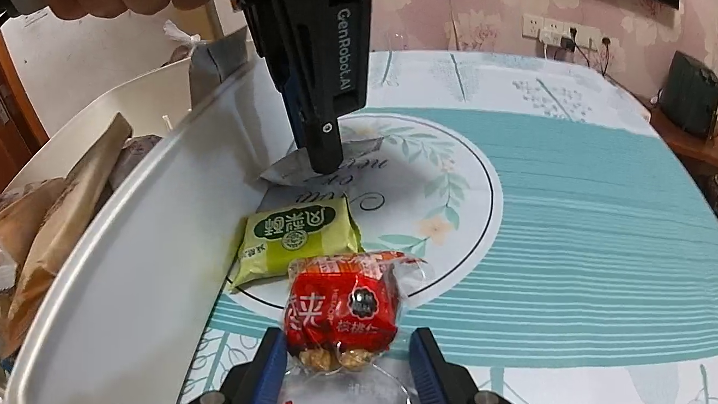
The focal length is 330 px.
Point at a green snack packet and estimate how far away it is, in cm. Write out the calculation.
Position in the image: (297, 236)
Edge pixels: (238, 253), (353, 221)
Size in pixels = sqrt((353 - 238)**2 + (253 - 221)**2) = 119 px
Real size ~ 6.4 cm
Distance = focal length * real size / size in pixels = 330 * 6.4 / 119 = 17.7 cm
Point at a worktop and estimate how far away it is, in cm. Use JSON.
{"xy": [592, 255], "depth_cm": 14.8}
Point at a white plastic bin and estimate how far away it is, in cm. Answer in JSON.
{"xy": [90, 266], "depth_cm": 8.3}
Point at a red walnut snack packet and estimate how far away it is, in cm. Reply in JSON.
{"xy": [343, 304], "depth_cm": 11.8}
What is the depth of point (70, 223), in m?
0.089
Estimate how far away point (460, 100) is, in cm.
28.2
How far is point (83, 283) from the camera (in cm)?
8.0
